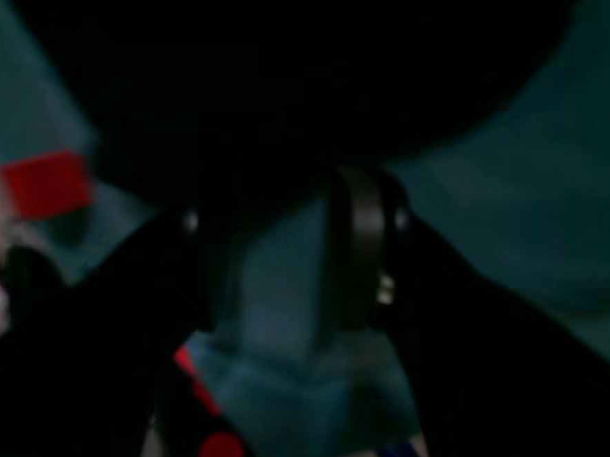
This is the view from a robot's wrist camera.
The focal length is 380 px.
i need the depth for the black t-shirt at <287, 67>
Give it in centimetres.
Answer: It's about 11.3 centimetres away.
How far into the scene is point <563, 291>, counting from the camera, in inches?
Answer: That's 3.9 inches.
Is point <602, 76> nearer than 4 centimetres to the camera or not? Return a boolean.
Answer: false
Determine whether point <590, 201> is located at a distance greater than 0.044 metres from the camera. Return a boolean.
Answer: true
